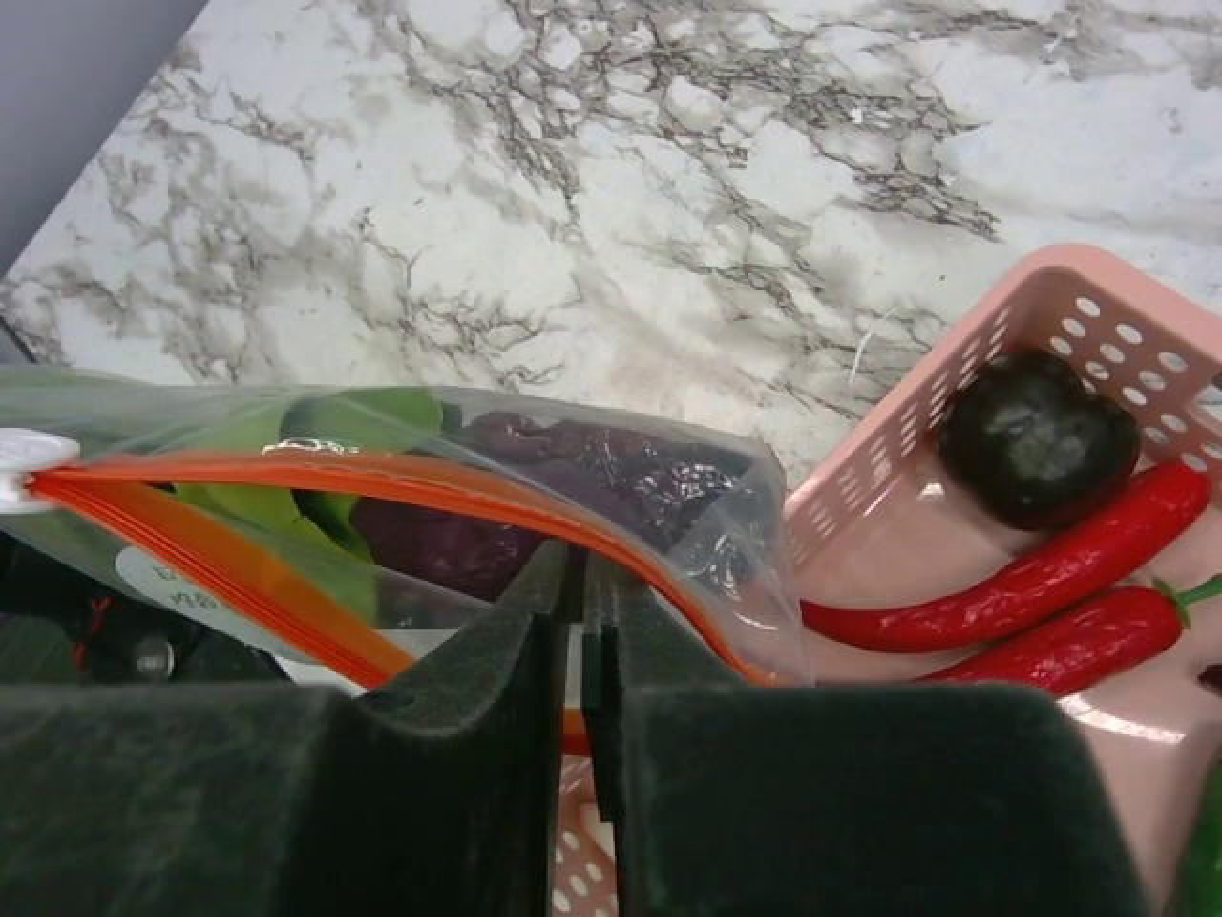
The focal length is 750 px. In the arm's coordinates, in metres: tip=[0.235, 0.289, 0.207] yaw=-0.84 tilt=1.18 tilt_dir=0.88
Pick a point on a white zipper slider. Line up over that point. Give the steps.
White zipper slider: pixel (27, 449)
Going straight down, the gripper lands at: (580, 554)
Offset right in the picture ≈ -0.069 m
Offset up in the picture ≈ 0.010 m
Picture right, in the arm's axes = (cos(yaw), sin(yaw)) = (cos(-0.84), sin(-0.84)) = (0.667, -0.745)
Picture up, in the arm's axes = (-sin(yaw), cos(yaw)) = (0.745, 0.667)
Move = offset right · picture right + offset up · picture up = -0.069 · (0.667, -0.745) + 0.010 · (0.745, 0.667) = (-0.039, 0.058) m
Goal = tip + move = (0.235, 0.289) + (-0.039, 0.058) = (0.196, 0.347) m
Distance to move = √((-0.039)² + 0.058²) = 0.070 m
Lined up before moving (within 0.02 m)? 0.070 ≥ 0.02, so no
